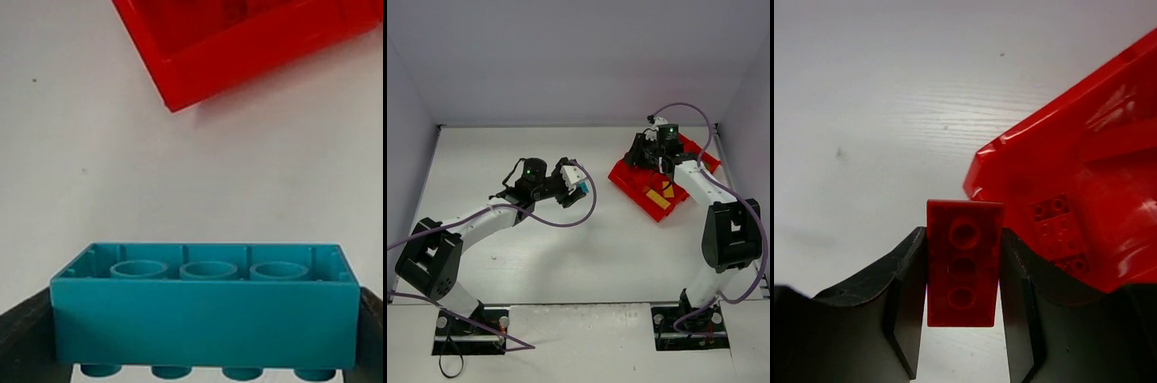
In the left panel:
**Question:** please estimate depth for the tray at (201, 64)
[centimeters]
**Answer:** approx. 32 cm

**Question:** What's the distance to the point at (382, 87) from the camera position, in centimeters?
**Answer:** approx. 32 cm

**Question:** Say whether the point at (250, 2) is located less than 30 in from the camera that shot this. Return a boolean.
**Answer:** true

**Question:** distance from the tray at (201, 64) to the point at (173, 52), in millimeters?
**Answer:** approx. 17 mm

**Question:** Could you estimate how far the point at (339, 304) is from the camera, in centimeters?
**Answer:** approx. 12 cm

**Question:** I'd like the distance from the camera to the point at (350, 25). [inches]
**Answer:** approx. 12 in

